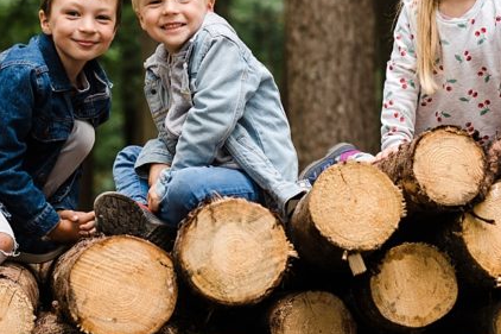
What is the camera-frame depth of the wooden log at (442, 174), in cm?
341.6
